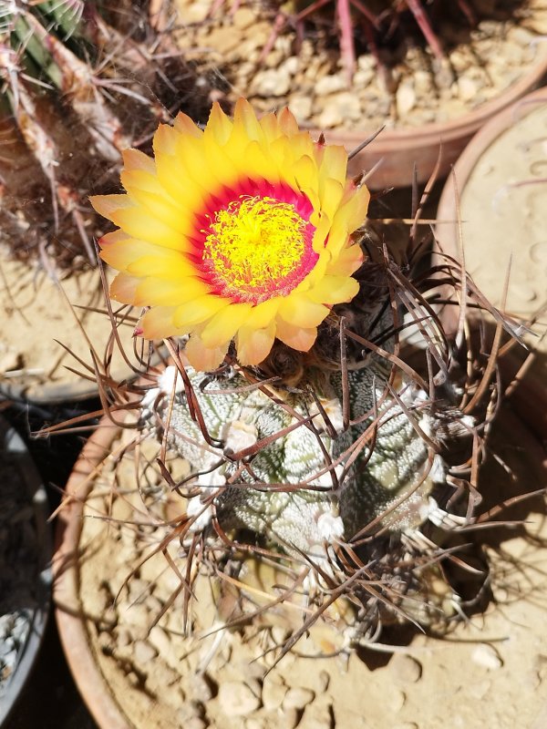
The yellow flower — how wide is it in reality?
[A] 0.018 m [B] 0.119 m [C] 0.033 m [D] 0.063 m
[D] 0.063 m

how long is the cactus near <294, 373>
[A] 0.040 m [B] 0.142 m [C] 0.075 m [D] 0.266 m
[B] 0.142 m

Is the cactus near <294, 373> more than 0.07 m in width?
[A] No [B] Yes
[B] Yes

